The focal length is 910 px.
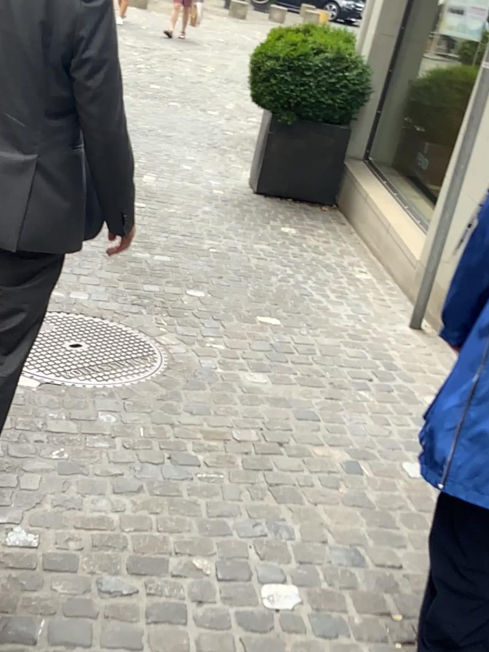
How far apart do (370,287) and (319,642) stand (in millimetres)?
3010

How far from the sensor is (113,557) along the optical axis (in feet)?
7.45

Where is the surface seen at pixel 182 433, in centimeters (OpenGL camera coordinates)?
(-20, -35, -296)

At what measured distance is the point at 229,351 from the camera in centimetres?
370

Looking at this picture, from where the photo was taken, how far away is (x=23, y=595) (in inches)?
81.3

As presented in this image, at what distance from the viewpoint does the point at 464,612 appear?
5.98ft

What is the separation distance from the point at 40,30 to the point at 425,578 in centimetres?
138

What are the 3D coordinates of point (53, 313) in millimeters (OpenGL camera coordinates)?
(-803, 54, -3793)

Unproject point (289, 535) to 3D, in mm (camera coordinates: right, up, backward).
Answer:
(122, -577, -2489)

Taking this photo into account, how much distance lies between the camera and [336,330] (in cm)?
417

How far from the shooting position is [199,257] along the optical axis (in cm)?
490

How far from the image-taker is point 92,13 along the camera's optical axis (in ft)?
6.28

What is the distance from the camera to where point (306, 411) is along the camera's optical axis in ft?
10.7

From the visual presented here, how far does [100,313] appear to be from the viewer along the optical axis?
3890 mm
